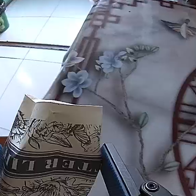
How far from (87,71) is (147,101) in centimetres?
13.6

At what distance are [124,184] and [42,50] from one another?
1.616 m

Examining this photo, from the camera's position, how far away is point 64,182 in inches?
4.20

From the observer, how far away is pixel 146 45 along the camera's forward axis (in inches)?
18.53

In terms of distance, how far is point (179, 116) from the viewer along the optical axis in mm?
363

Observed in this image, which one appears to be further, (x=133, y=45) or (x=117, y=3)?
(x=117, y=3)

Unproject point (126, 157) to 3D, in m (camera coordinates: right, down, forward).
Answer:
(0.047, 0.093, 0.324)

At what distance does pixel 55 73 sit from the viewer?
142.8 cm

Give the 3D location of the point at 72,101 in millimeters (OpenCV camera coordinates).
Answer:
(-48, 6, 389)

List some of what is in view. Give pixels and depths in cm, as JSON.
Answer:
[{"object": "table", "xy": [139, 56], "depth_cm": 45.2}]

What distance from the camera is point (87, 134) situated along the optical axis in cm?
10.9

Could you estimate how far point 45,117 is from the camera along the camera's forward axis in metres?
0.098

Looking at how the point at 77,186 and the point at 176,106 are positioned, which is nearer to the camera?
the point at 77,186

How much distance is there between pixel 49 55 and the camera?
60.77 inches

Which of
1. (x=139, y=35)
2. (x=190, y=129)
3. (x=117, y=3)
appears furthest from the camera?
(x=117, y=3)

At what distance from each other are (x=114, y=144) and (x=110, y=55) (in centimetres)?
20.7

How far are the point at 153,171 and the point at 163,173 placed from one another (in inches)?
0.69

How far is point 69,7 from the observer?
1946mm
